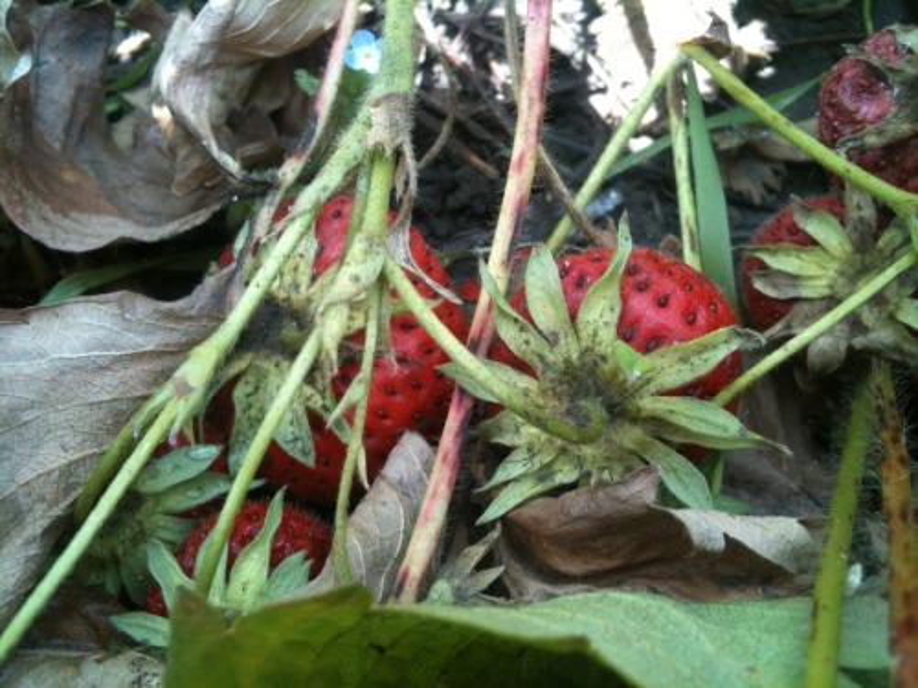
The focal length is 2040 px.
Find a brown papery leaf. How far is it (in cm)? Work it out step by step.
Pixel: (649, 547)
Opposite edges: (502, 540), (817, 558)
Span in the image = √((817 - 502)² + (558 - 540)²) = 316 px
Physical span ≈ 3.6 cm
Distance = focal length · physical span / span in the image = 2040 · 3.6 / 316 = 23.2 cm
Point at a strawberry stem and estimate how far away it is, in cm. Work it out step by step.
Pixel: (256, 459)
Opposite edges: (197, 588), (316, 329)
Span in the image = √((316 - 197)² + (588 - 329)²) = 285 px
Physical span ≈ 3.1 cm
Distance = focal length · physical span / span in the image = 2040 · 3.1 / 285 = 22.2 cm
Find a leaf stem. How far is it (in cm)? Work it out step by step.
Pixel: (615, 147)
Opposite edges: (549, 250), (676, 55)
Span in the image = √((676 - 549)² + (250 - 55)²) = 233 px
Physical span ≈ 3.0 cm
Distance = focal length · physical span / span in the image = 2040 · 3.0 / 233 = 26.3 cm
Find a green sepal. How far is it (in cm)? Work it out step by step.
Pixel: (698, 424)
Opposite edges: (636, 406), (788, 450)
Span in the image = √((788 - 636)² + (450 - 406)²) = 158 px
Physical span ≈ 1.9 cm
Distance = focal length · physical span / span in the image = 2040 · 1.9 / 158 = 24.5 cm
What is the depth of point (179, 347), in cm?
24.7
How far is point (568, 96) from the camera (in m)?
0.33
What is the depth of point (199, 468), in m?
0.25
